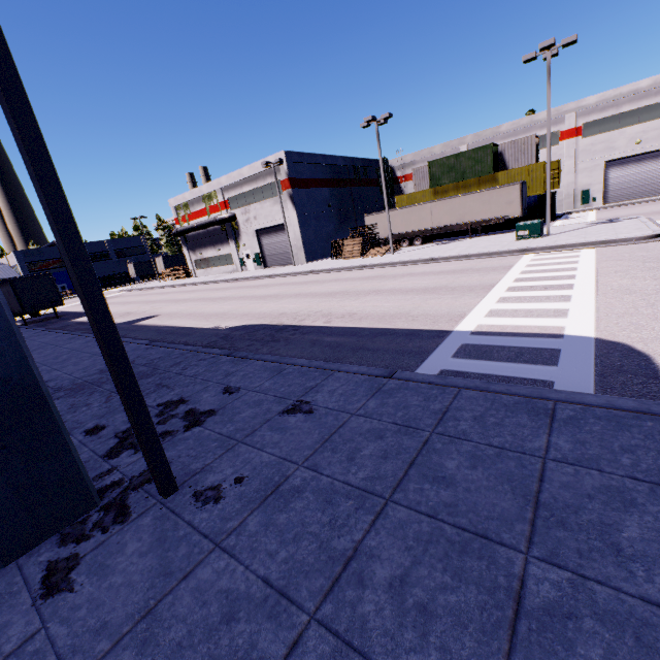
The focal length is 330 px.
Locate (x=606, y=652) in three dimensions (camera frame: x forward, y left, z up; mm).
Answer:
(2025, -1699, -1978)

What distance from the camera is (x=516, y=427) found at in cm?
414

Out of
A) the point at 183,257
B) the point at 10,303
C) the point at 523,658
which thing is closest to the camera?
the point at 523,658

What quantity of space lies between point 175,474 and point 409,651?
3.49 metres

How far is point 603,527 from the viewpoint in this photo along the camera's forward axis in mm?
2754

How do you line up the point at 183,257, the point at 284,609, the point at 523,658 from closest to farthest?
the point at 523,658 → the point at 284,609 → the point at 183,257

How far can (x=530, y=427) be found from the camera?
4090mm

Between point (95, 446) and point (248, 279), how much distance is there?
26.8m

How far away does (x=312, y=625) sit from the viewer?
2457 millimetres

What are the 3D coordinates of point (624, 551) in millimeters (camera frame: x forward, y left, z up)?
(2551, -2276, -1710)

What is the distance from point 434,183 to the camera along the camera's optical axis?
35406 millimetres

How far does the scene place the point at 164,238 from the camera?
78.8 metres

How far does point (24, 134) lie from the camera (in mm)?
2943

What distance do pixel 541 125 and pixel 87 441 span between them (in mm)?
48783

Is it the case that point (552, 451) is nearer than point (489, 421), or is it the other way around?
point (552, 451)

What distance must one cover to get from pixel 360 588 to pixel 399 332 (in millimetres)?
7039

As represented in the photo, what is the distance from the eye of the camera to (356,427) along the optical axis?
4.77 meters

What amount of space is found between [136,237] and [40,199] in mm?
90148

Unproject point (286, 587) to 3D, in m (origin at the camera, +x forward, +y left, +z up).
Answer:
(2.76, 0.37, -2.15)

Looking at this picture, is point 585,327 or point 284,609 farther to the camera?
point 585,327

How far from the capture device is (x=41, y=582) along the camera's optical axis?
3250mm

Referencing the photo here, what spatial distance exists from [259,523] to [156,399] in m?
4.77

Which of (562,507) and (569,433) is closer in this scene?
(562,507)
